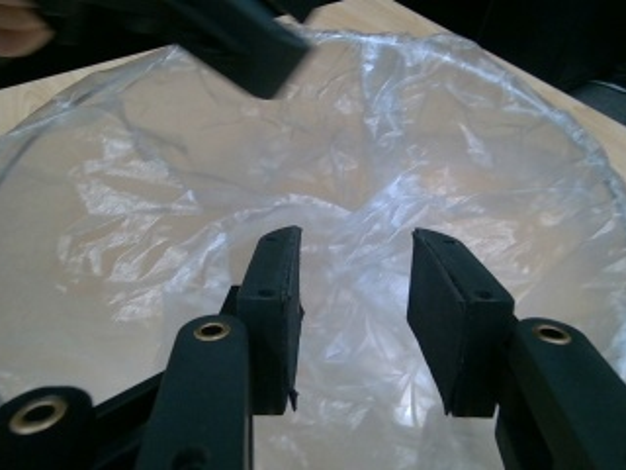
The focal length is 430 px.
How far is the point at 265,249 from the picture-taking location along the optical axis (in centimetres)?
9.5

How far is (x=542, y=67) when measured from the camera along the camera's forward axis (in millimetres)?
1373

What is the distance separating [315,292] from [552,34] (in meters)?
1.430

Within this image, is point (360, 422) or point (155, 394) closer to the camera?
point (155, 394)

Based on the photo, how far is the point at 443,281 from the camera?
0.084m

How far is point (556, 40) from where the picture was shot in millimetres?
1302

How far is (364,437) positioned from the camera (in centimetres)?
21.9

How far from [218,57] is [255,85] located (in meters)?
0.013

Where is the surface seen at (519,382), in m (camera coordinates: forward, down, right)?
(0.066, 0.023, 0.032)

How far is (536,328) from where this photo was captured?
0.070m

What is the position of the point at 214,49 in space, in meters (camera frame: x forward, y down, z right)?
(0.125, -0.055, -0.029)

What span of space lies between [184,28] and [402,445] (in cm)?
20.9

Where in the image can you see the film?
(200, 206)

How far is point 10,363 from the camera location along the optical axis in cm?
24.4

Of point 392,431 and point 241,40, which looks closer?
point 241,40

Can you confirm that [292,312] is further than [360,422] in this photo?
No

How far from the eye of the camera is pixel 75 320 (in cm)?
26.1

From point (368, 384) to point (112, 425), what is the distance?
7.41 inches
